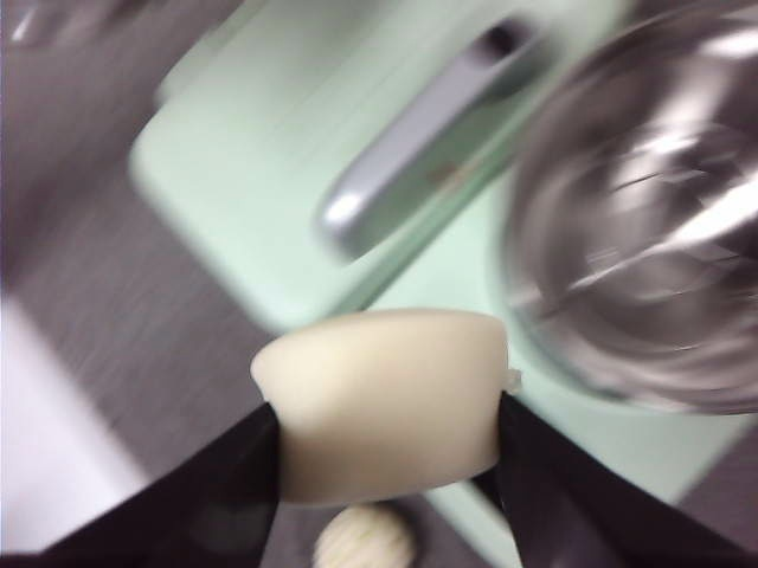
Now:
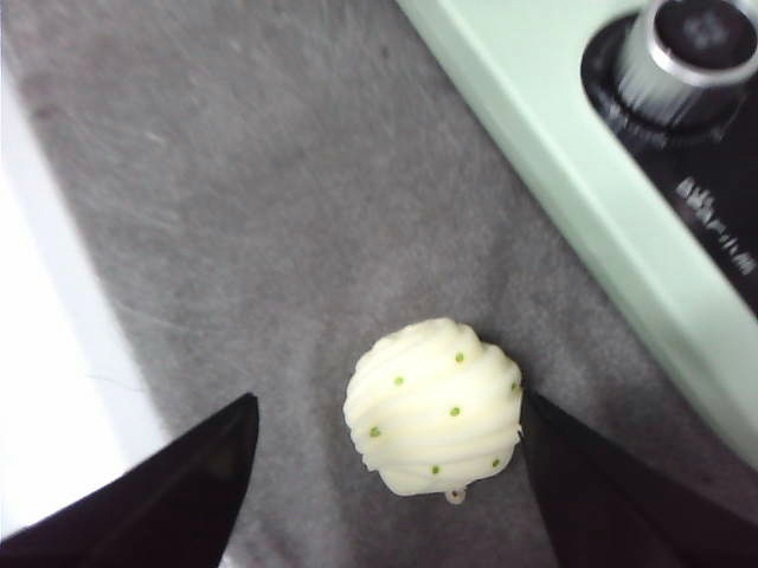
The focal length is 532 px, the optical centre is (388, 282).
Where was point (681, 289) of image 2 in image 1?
[451, 491]
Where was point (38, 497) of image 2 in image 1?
out of view
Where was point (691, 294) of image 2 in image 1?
[456, 493]
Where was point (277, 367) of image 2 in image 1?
[284, 541]
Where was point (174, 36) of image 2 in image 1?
[172, 349]
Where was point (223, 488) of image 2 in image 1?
on the gripper
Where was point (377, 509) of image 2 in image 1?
out of view
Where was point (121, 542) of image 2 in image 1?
on the gripper
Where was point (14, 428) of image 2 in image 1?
out of view
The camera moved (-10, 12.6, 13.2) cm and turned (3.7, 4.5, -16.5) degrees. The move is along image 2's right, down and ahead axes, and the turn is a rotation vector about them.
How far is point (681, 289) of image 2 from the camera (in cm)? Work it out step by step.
In image 1: (451, 491)
Lens distortion: small
Corrected for the turn = (451, 491) rotated by (-3.7, -4.5, 16.5) degrees = (342, 535)
Parallax in x = 342 - 681 = -339 px
Pixels from centre = 342 - 388 = -46 px
Depth = (focal length · move right - pixels from centre · move ahead) / parallax = (532 · (-10) - (-46) · 13.2) / (-339) = (-5320 - (-607.2)) / (-339) = -4712.8 / (-339) = 13.9 cm
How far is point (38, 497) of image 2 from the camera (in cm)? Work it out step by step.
In image 1: out of view, so can't triangulate
Estimated depth ≈ 18.0 cm
